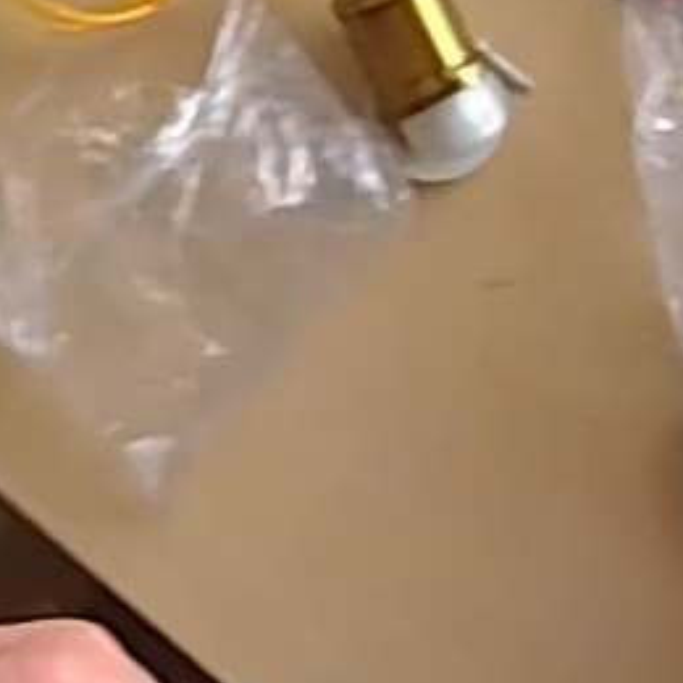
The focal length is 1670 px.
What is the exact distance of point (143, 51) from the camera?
66.4cm

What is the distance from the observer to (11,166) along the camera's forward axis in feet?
2.16

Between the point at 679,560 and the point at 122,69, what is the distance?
312 mm

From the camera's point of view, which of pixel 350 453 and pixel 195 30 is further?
pixel 350 453

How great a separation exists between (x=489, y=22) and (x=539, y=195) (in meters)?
0.07

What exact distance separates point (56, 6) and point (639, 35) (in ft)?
0.76

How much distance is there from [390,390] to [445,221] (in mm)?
85

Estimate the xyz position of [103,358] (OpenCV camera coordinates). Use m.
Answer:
(-0.093, 0.007, 0.660)

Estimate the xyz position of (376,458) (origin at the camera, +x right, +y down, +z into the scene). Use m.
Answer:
(0.016, 0.054, 0.766)

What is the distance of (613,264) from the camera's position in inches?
27.69

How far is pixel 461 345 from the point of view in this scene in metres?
0.74

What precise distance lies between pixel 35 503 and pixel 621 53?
29.6cm

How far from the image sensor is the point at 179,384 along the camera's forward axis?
0.66 m

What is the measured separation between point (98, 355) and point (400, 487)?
0.17 meters

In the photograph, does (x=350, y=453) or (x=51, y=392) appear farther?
(x=350, y=453)

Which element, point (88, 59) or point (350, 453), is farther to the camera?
point (350, 453)

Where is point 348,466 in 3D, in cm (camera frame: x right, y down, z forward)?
(0.3, 5.8, 76.8)

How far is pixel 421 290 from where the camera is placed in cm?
73.6

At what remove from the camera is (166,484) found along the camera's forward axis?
2.155ft

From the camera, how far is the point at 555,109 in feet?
2.26

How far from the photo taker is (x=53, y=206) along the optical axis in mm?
658
